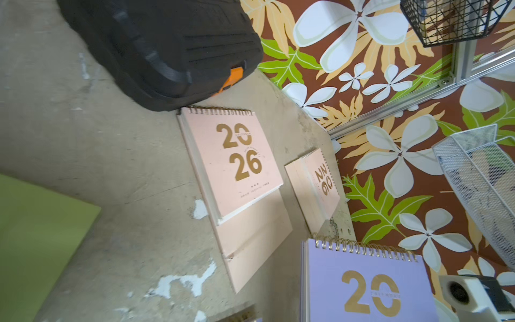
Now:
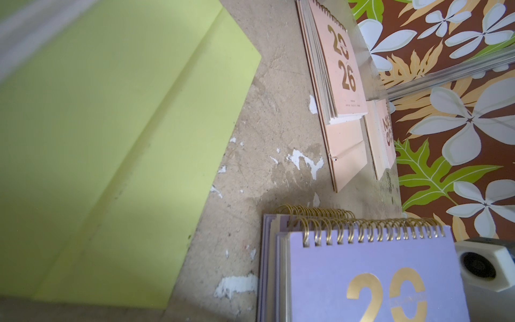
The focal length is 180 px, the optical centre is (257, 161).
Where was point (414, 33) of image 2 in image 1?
[335, 88]
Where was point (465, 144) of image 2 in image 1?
[400, 176]
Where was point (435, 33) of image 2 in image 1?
[352, 87]
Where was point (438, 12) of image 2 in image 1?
[347, 73]
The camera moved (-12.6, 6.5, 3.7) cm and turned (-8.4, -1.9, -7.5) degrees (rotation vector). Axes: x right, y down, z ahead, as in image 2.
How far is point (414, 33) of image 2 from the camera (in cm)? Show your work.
Same point in image 1: (335, 88)
Lens distortion: small, but non-square pixels can throw off triangulation
Depth by eye ≈ 46.6 cm
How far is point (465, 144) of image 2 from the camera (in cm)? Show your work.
Same point in image 1: (400, 176)
Lens distortion: small
Without the rotation = (400, 176) rotated by (8.4, 1.9, 7.5) degrees = (407, 169)
Shift in x = 407 − 465 = -58 px
Pixels from centre = 407 − 257 = 150 px
Depth = (focal length × move right − pixels from centre × move ahead) / shift = (180 × (-12.6) − 150 × 3.7) / (-58) = (-2268 − 555) / (-58) = -2823 / (-58) = 48.7 cm
